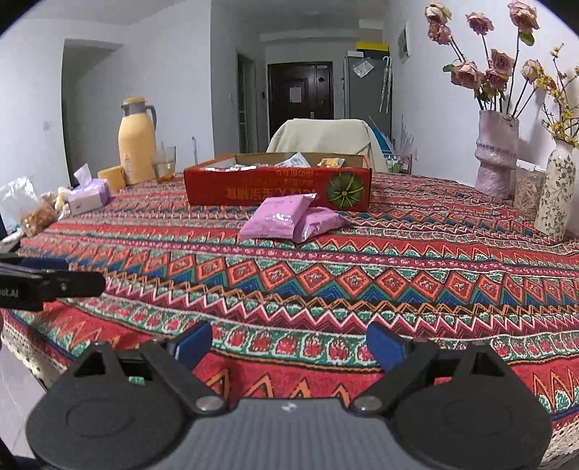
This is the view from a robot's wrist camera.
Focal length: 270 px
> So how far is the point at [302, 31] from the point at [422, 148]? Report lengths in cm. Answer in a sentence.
That's roughly 355.0 cm.
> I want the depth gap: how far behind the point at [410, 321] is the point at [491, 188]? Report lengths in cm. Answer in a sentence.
It's 35.6 cm farther away.
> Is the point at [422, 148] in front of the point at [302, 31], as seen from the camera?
Yes
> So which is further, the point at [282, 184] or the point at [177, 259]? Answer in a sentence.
I think the point at [282, 184].
